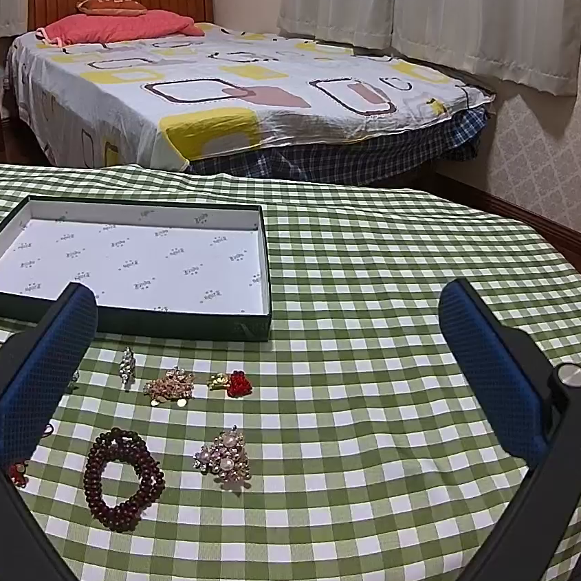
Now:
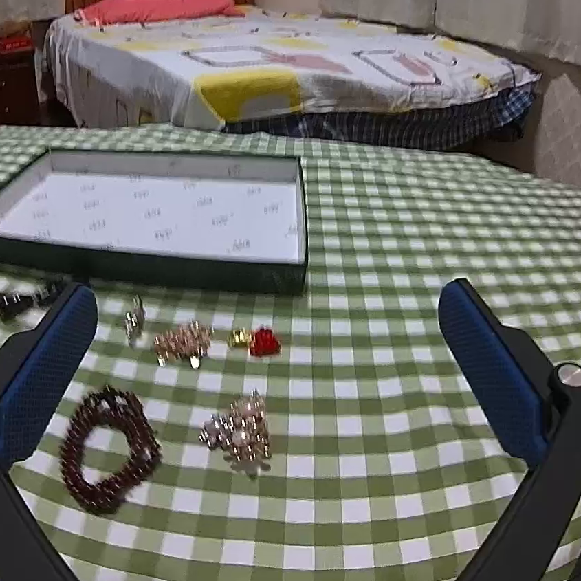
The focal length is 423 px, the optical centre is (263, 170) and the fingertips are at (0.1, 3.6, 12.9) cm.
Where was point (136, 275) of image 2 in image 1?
[123, 327]
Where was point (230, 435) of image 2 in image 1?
[218, 462]
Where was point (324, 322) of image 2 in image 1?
[287, 364]
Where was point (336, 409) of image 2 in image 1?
[300, 437]
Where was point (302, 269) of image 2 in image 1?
[267, 318]
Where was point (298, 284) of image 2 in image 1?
[263, 331]
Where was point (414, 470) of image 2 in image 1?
[364, 484]
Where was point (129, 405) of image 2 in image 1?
[134, 442]
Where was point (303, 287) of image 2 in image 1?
[268, 333]
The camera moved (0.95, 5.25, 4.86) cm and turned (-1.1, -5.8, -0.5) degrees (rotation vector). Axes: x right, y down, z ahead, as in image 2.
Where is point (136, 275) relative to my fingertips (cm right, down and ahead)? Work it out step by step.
Match in image 1: (123, 327)
Lens distortion: too large to triangulate
Depth by eye ≈ 32.3 cm
Right of the camera ≈ -10.3 cm
Down from the camera ≈ 8.4 cm
From the fingertips = (right, down, depth) − fingertips = (-10.3, 8.4, 32.3) − (0.1, 3.6, 12.9) = (-10.4, 4.8, 19.4) cm
If I closed now, would that point be between the fingertips? no
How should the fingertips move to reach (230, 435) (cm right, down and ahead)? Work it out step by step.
Match in image 1: (218, 462)
Lens distortion: too large to triangulate
Depth by eye ≈ 20.2 cm
Right of the camera ≈ -1.8 cm
Down from the camera ≈ 14.8 cm
From the fingertips = (right, down, depth) − fingertips = (-1.8, 14.8, 20.2) − (0.1, 3.6, 12.9) = (-1.9, 11.2, 7.3) cm
If I closed now, would that point be between the fingertips? no
